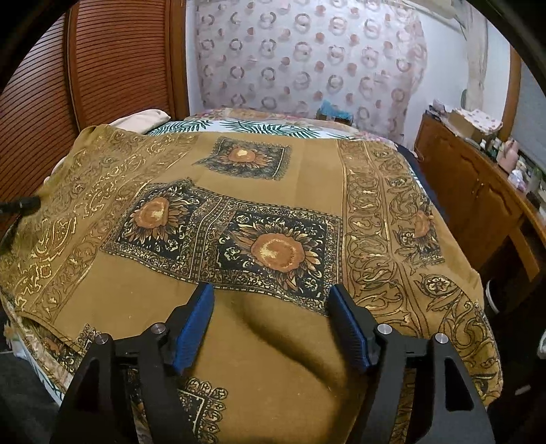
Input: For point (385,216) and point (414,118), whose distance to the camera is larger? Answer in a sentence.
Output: Comparing how far point (385,216) and point (414,118) are from the camera, the farther is point (414,118).
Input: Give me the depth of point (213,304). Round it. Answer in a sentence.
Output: The estimated depth of point (213,304) from the camera is 11 cm.
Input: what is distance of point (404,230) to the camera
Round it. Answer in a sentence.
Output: From the viewpoint of this photo, point (404,230) is 15 cm away.
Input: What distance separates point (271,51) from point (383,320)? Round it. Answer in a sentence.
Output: In the real scene, point (271,51) and point (383,320) are separated by 218 cm, point to point.
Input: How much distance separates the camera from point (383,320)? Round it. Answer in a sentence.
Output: The camera depth at point (383,320) is 10 cm.
